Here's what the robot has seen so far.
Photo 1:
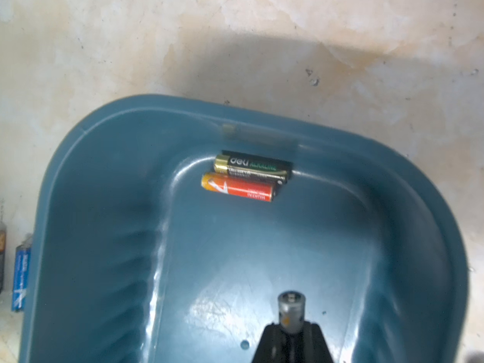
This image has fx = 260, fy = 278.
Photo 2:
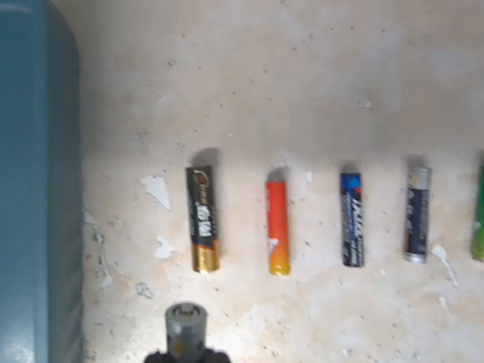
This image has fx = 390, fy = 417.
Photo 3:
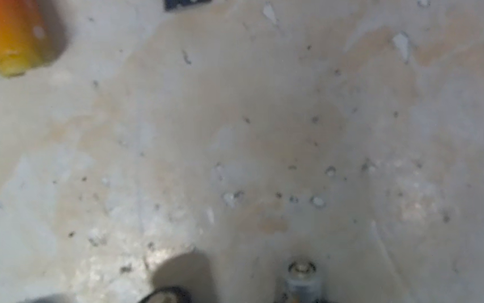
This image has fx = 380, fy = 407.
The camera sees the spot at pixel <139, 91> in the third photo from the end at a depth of 17.9 centimeters.
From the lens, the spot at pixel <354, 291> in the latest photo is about 9.7 centimeters away.
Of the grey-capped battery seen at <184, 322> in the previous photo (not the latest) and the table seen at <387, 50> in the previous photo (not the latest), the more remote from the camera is the table.
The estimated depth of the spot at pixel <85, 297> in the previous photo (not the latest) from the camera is 20.3 centimeters.
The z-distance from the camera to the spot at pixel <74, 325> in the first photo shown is 13.7 centimeters.
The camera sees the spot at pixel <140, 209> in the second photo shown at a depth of 20.3 centimeters.
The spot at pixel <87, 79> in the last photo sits 8.7 centimeters from the camera.
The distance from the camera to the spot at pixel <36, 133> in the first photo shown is 20.1 centimeters.
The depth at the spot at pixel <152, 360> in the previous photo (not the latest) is 8.8 centimeters.
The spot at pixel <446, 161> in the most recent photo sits 8.5 centimeters from the camera.
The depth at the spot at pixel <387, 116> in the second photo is 20.9 centimeters.
